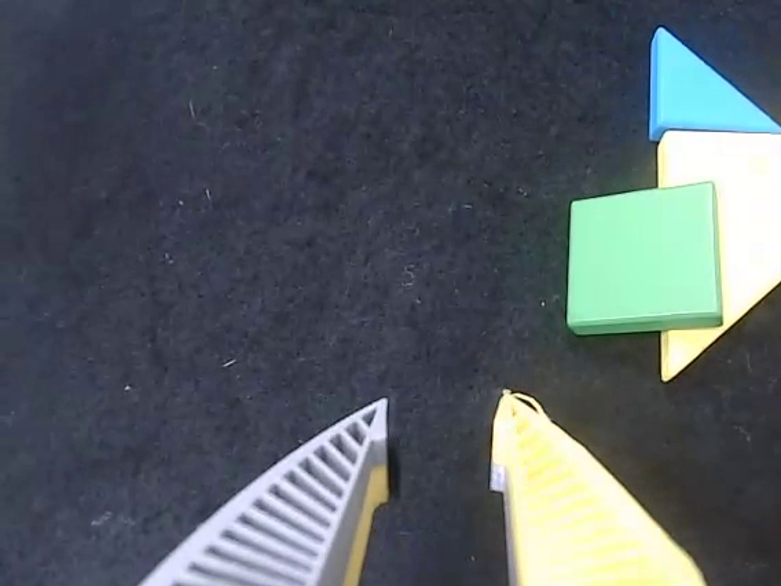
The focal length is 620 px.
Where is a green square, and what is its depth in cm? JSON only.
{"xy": [646, 260], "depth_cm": 14.8}
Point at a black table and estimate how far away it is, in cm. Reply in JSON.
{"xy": [208, 207], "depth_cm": 17.7}
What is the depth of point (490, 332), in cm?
16.1
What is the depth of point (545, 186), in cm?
17.3
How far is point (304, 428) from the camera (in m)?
0.156
